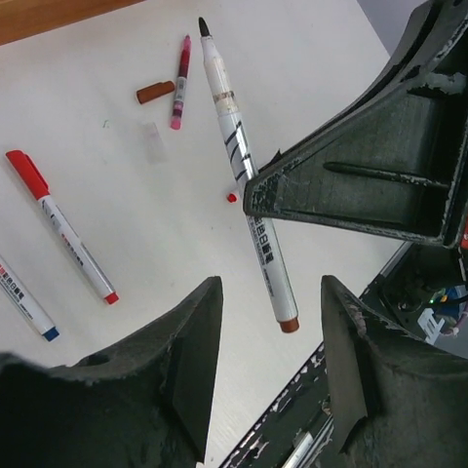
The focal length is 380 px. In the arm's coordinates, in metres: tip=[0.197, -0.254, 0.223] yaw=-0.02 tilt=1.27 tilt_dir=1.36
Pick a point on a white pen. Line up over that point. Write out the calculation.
White pen: at (229, 117)
Going straight down, the gripper lands at: (138, 327)
Error right in the picture ≈ -0.025 m (measured in the arm's xy plane; from this camera angle, the point appears right of the landing spot)
Error up in the picture ≈ 0.059 m
Picture right, in the arm's axes = (cos(yaw), sin(yaw)) = (cos(-0.02), sin(-0.02)) = (1.000, -0.020)
Picture up, in the arm's axes = (-sin(yaw), cos(yaw)) = (0.020, 1.000)
Move = error right × picture right + error up × picture up = -0.025 × (1.000, -0.020) + 0.059 × (0.020, 1.000) = (-0.024, 0.059) m
Target = tip + move = (0.197, -0.254) + (-0.024, 0.059) = (0.173, -0.195) m
Distance to move = √((-0.024)² + 0.059²) = 0.064 m
Lined up already (within 0.02 m)? 0.064 ≥ 0.02, so no
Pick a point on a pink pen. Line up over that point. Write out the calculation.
Pink pen: at (182, 80)
Going straight down, the gripper lands at: (138, 327)
Error right in the picture ≈ 0.014 m
Error up in the picture ≈ 0.250 m
Picture right, in the arm's axes = (cos(yaw), sin(yaw)) = (cos(-0.02), sin(-0.02)) = (1.000, -0.020)
Picture up, in the arm's axes = (-sin(yaw), cos(yaw)) = (0.020, 1.000)
Move = error right × picture right + error up × picture up = 0.014 × (1.000, -0.020) + 0.250 × (0.020, 1.000) = (0.019, 0.250) m
Target = tip + move = (0.197, -0.254) + (0.019, 0.250) = (0.216, -0.004) m
Distance to move = √(0.019² + 0.250²) = 0.251 m
Lined up already (within 0.02 m)? 0.251 ≥ 0.02, so no
